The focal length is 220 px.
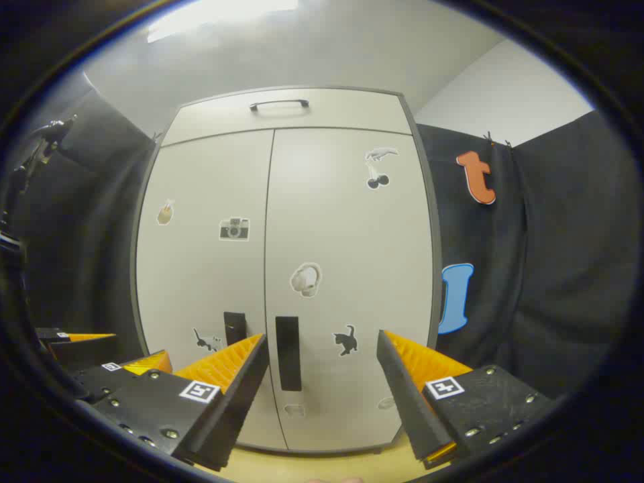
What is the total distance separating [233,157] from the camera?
0.318 metres

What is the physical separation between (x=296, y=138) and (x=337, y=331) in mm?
351

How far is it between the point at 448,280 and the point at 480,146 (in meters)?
0.748

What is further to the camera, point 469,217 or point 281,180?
point 469,217

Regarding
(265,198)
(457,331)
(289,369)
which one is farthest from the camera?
(457,331)

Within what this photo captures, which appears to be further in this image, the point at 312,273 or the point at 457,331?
the point at 457,331

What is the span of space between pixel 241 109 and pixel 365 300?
466mm

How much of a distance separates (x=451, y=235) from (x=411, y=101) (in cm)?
189.5

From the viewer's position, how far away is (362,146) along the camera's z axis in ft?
1.081

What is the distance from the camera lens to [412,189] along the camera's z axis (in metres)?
0.315

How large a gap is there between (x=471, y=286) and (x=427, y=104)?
1.949 metres

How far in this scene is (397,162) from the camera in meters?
0.325

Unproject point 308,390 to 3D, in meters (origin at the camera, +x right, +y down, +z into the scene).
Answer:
(-0.021, 0.261, 0.258)

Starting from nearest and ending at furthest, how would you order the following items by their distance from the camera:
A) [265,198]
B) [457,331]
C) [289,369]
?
[289,369]
[265,198]
[457,331]

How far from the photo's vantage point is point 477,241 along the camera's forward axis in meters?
0.678

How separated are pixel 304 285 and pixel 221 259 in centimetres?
12.7

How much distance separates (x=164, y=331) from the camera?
264 millimetres

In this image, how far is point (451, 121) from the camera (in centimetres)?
117.7

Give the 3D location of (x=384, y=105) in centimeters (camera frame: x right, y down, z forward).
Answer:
(13.3, -33.1, 36.2)

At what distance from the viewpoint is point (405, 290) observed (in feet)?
0.941

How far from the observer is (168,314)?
0.269 meters

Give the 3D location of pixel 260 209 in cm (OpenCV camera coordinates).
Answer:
(-8.9, -5.3, 30.2)

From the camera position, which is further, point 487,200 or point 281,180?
point 487,200
